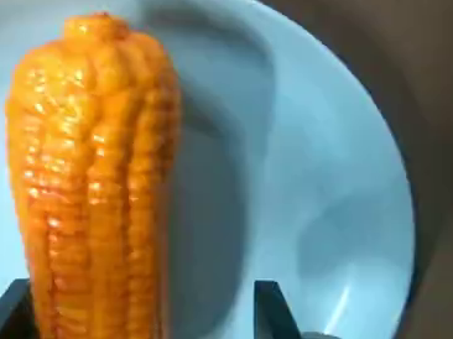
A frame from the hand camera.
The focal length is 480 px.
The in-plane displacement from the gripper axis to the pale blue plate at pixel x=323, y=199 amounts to 5.9 cm to the right and 2.8 cm up.
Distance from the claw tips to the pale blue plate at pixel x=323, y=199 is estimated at 6.7 cm.
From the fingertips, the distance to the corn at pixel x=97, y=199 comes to 5.6 cm.
